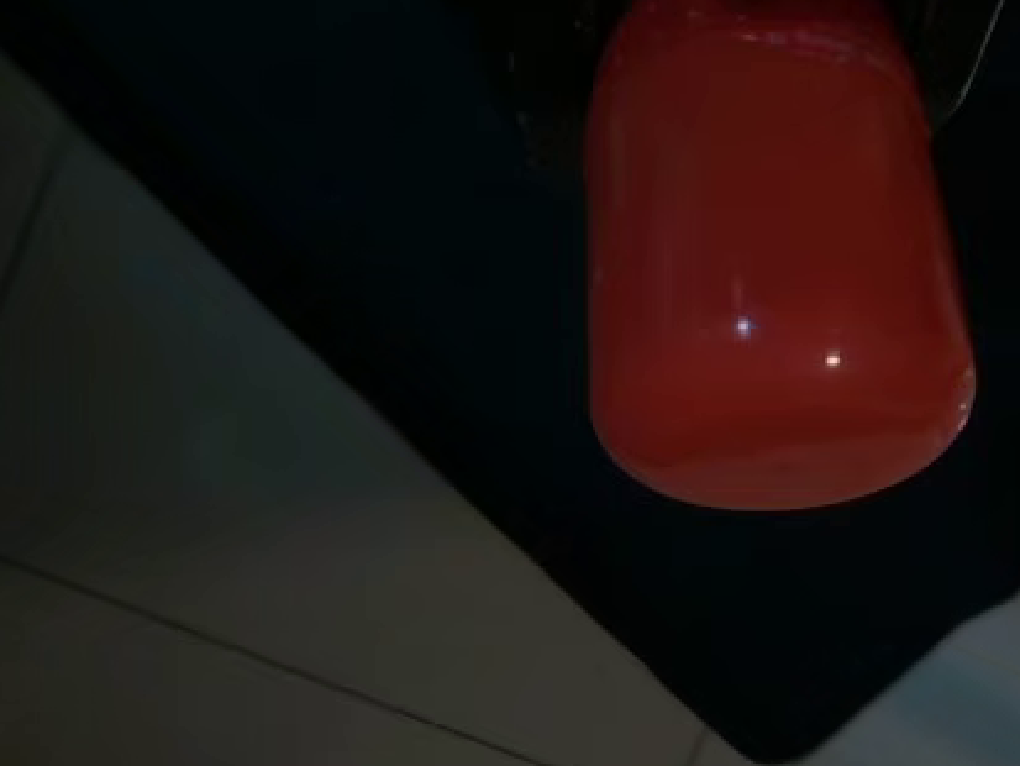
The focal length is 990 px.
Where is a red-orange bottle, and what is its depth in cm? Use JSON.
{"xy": [769, 290], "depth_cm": 6.2}
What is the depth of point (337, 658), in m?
0.809
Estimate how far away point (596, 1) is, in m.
0.071
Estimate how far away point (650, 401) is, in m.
0.066
